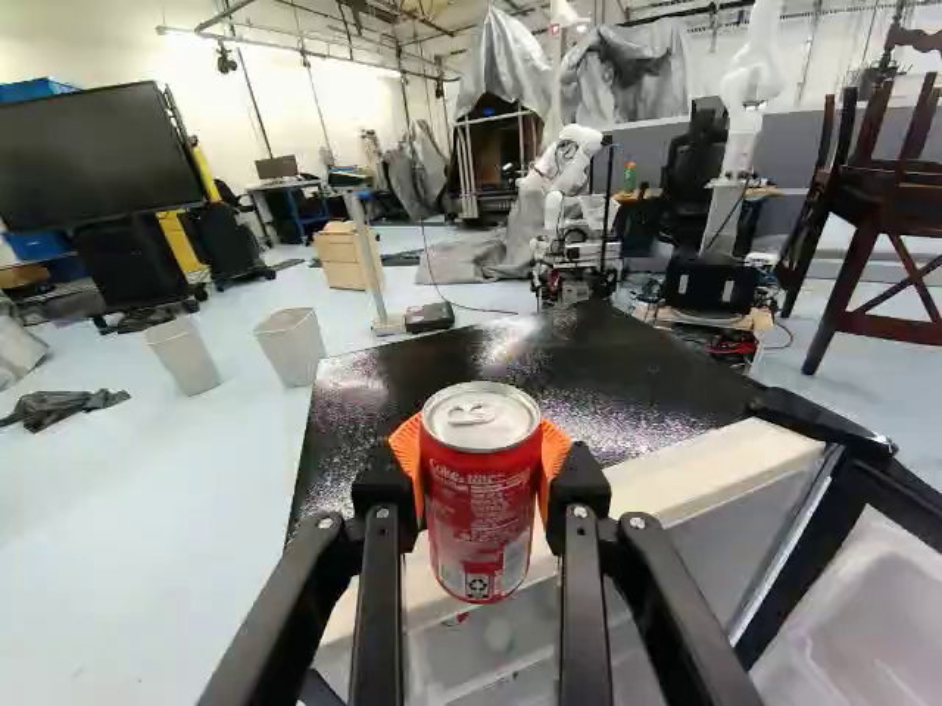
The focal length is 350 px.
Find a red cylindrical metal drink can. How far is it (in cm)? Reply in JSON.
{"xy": [486, 481], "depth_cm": 14.2}
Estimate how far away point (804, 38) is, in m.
5.232
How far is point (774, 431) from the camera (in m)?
0.305
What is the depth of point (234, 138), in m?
5.333
